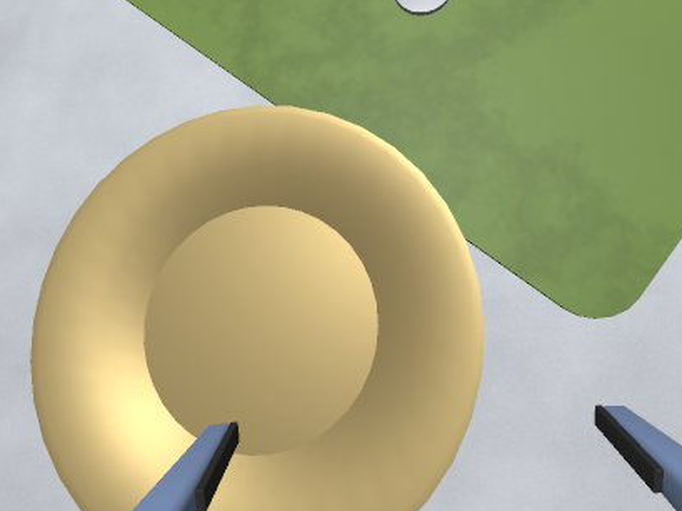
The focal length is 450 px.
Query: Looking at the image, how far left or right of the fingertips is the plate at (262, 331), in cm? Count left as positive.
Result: 5.0
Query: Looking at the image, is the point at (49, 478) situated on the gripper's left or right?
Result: left
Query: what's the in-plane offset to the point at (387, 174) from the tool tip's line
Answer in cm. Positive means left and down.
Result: 0.8, -7.1
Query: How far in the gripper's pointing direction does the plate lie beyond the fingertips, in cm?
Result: 2.6
